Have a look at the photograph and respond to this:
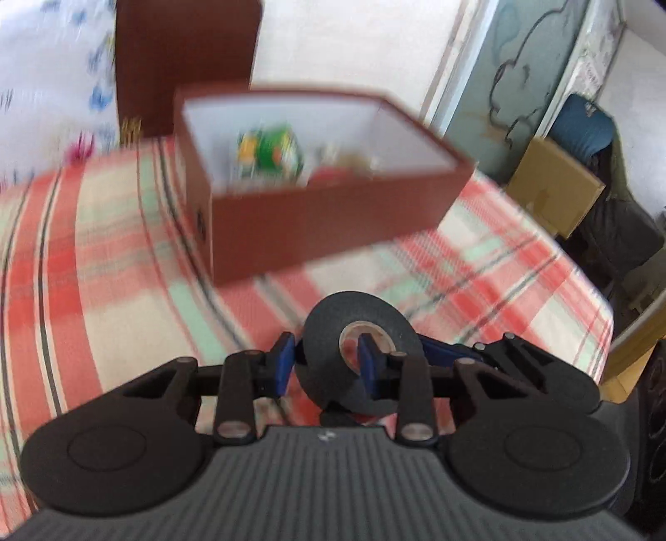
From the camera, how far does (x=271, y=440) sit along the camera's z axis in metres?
0.057

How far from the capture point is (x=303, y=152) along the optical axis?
1.257ft

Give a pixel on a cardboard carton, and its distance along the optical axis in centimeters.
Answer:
(553, 187), 93.5 centimeters

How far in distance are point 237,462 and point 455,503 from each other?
4.1cm

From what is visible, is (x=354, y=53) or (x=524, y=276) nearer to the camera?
(x=524, y=276)

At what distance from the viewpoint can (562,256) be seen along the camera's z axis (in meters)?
0.408

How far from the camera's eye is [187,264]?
0.240 metres

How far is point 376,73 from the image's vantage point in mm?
518

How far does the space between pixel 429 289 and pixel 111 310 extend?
27.6 centimetres

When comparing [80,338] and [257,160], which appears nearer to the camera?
[80,338]

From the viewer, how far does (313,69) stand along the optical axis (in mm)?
447

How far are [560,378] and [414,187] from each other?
0.193 meters

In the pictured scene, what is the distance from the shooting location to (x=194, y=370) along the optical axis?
8.9 centimetres

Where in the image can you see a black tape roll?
[358, 350]

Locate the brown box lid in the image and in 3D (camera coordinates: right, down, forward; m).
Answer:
(183, 62), at (-0.182, -0.268, 0.308)

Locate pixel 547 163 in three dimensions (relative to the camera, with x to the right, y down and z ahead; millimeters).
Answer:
(870, -409, 926)

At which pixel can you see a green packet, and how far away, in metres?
(270, 154), 0.297 metres

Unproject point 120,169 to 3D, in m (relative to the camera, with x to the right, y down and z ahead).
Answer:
(-0.238, -0.116, 0.295)

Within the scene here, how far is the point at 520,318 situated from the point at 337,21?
51.0cm

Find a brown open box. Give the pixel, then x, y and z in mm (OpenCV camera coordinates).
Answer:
(325,217), at (1, -38, 229)

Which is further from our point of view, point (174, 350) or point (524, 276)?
point (524, 276)

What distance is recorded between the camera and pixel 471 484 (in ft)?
0.135
